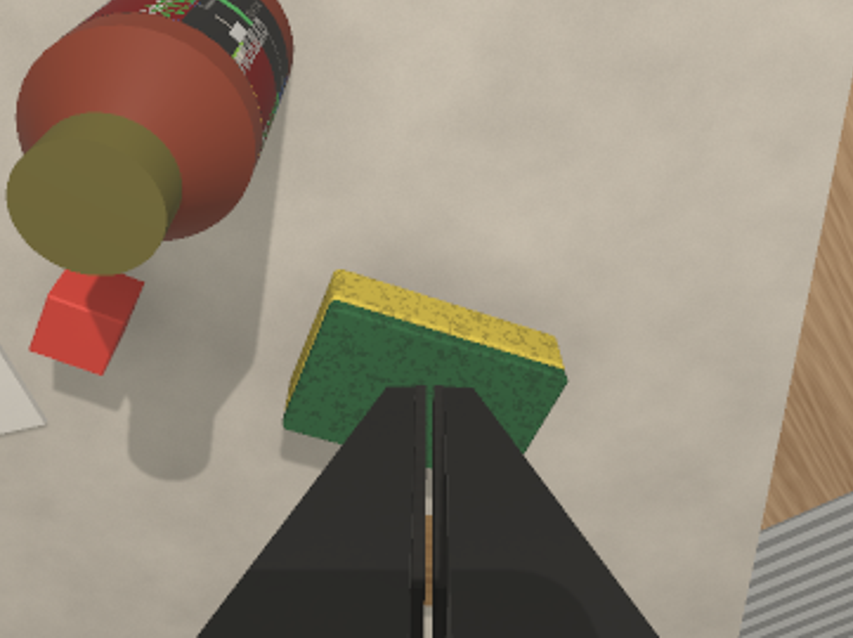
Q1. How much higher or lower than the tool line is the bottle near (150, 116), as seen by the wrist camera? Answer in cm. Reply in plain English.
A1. A correction of 1.1 cm up.

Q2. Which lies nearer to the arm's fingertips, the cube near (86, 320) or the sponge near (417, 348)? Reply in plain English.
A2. It's the sponge that's closer.

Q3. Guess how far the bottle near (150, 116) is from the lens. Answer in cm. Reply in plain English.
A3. The bottle near (150, 116) sits about 16.3 cm away.

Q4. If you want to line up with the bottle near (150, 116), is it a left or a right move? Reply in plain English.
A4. Pretty sure it's left.

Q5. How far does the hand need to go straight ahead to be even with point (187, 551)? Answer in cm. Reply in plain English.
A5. 15.5 cm.

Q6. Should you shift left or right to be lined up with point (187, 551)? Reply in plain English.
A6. Pretty sure it's left.

